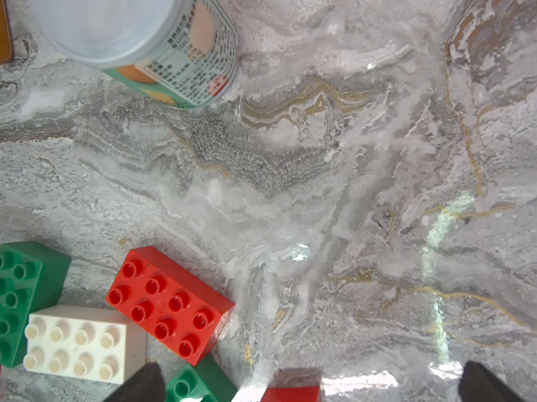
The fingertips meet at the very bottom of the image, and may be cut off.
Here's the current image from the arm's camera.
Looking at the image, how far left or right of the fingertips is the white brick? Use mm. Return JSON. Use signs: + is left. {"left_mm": 126}
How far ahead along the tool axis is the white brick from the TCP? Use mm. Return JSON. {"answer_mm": 58}
